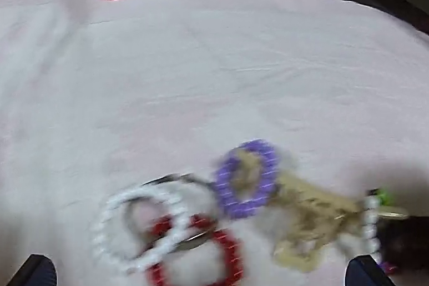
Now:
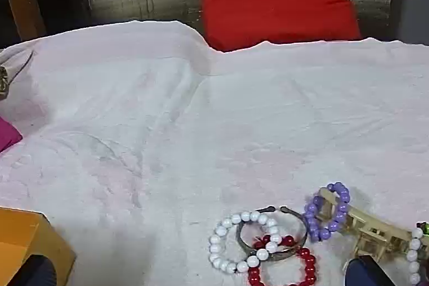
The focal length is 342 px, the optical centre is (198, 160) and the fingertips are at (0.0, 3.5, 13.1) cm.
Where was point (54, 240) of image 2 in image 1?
out of view
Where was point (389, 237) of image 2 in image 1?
[334, 209]
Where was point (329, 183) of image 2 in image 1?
[245, 141]
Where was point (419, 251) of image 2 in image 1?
[377, 226]
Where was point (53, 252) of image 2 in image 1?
out of view
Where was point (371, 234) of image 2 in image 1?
[309, 205]
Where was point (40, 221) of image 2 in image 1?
out of view
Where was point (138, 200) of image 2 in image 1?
[0, 176]
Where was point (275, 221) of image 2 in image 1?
[179, 196]
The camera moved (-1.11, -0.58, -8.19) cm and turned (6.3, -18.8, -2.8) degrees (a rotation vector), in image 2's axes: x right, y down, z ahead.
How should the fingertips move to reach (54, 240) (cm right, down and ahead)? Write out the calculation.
Match in image 1: out of view, so can't triangulate
Depth by eye ≈ 26.0 cm
Right of the camera ≈ -11.9 cm
Down from the camera ≈ 6.6 cm
From the fingertips = (right, down, depth) - fingertips = (-11.9, 6.6, 26.0) - (0.0, 3.5, 13.1) = (-11.9, 3.1, 12.9) cm
Would the fingertips close on that exact spot? no
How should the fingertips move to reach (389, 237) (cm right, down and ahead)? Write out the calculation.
Match in image 1: (334, 209)
Lens distortion: too large to triangulate
Depth by eye ≈ 23.9 cm
Right of the camera ≈ 15.4 cm
Down from the camera ≈ 6.2 cm
From the fingertips = (right, down, depth) - fingertips = (15.4, 6.2, 23.9) - (0.0, 3.5, 13.1) = (15.4, 2.7, 10.8) cm
Would the fingertips close on that exact spot? no
